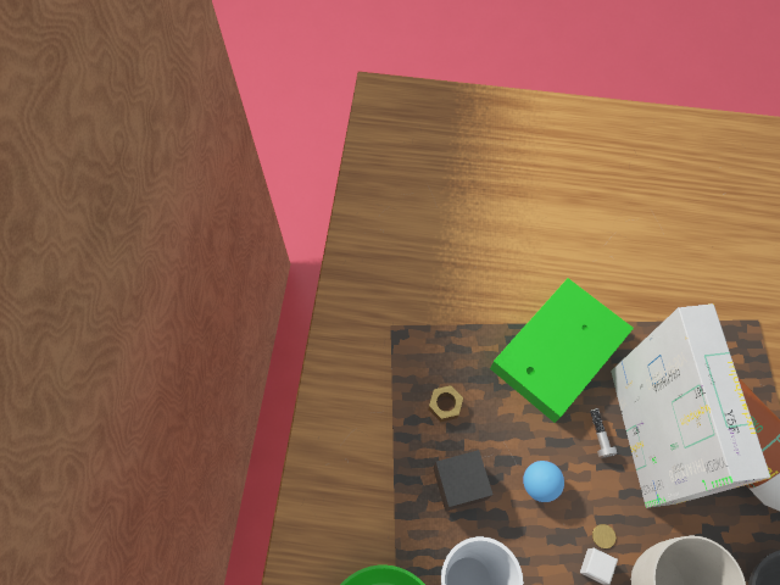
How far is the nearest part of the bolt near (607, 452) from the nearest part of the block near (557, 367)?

roughly 1.9 cm

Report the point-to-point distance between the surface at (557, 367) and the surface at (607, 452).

roughly 9.8 cm

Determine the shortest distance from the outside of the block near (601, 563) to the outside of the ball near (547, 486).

roughly 5.5 cm

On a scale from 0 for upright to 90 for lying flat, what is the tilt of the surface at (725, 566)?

roughly 1°

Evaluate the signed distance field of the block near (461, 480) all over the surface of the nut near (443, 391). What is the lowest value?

roughly 4.3 cm

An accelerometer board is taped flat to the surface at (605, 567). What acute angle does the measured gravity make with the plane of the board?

roughly 90°

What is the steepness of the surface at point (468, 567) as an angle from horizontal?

roughly 0°

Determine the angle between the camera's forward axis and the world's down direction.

roughly 23°

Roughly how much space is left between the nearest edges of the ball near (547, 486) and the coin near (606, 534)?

roughly 4.9 cm

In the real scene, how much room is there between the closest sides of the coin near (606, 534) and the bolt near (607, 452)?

roughly 6.5 cm

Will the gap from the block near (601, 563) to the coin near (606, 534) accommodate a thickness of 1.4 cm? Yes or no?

no

